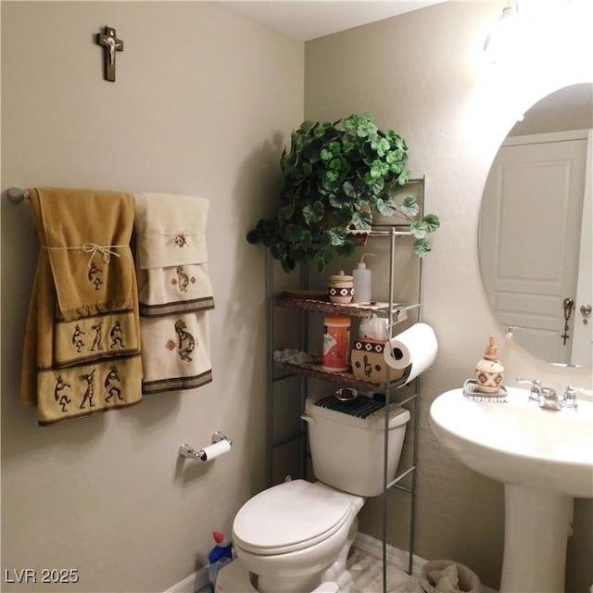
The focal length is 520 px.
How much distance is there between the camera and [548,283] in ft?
5.72

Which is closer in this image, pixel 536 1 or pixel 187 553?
pixel 536 1

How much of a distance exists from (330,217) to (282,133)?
0.54 m

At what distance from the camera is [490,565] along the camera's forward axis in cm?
196

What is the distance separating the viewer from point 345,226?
1918 mm

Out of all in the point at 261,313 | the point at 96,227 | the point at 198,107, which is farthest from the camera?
the point at 261,313

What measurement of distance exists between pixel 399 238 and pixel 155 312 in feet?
3.30

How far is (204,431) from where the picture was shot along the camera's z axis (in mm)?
2033

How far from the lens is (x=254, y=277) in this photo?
7.20 feet

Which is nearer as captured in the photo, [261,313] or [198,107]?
[198,107]

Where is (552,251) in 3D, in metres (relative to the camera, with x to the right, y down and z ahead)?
(0.85, -0.15, 1.73)

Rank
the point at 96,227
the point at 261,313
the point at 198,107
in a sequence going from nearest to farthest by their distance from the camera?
the point at 96,227 < the point at 198,107 < the point at 261,313

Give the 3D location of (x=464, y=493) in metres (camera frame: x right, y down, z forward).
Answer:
(0.65, 0.76, 2.00)

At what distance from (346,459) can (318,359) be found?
44cm

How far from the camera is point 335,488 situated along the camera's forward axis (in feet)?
6.86

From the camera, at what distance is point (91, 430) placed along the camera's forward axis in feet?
5.46

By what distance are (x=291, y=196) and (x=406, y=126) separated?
535 mm

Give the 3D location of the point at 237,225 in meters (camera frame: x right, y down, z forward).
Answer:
(-0.24, -0.29, 2.10)

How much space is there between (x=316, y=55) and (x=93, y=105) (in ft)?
3.63

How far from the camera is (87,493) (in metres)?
1.67

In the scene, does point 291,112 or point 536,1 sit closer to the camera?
point 536,1

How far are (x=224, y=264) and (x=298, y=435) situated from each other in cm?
94

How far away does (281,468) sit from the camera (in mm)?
2420
